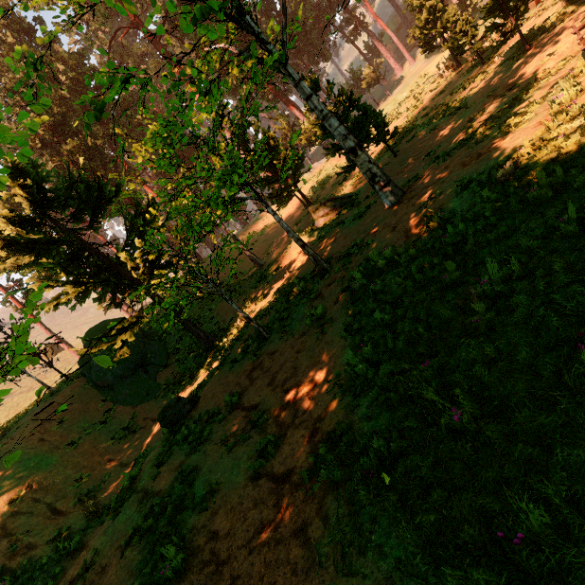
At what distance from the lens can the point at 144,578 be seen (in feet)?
18.1

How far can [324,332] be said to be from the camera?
324 inches

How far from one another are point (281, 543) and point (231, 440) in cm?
354

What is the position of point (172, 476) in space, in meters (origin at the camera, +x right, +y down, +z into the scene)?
(-2.98, 4.59, 7.60)

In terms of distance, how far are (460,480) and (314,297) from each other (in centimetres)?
773

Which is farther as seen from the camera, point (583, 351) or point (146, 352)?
point (146, 352)

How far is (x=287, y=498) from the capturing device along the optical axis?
4.81m

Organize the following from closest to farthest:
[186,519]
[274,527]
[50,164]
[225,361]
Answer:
[274,527]
[186,519]
[225,361]
[50,164]

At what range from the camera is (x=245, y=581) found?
161 inches

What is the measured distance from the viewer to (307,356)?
323 inches

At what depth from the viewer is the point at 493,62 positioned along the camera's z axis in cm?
1607

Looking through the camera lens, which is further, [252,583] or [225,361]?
[225,361]

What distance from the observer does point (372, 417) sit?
4.76 metres

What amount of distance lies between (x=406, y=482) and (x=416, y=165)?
13809 mm

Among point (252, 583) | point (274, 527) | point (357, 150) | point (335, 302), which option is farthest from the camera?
point (357, 150)

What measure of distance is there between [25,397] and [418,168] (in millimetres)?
43836

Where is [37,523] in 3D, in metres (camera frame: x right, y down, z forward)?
(-8.56, 7.77, 10.28)

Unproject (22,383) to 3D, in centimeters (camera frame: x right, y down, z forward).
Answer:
(-3543, 1197, 4003)

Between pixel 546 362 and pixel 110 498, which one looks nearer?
pixel 546 362

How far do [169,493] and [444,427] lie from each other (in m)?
6.52

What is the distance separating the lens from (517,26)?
1239cm

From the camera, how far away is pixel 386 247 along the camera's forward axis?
9013 mm

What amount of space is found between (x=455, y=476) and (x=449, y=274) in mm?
3706
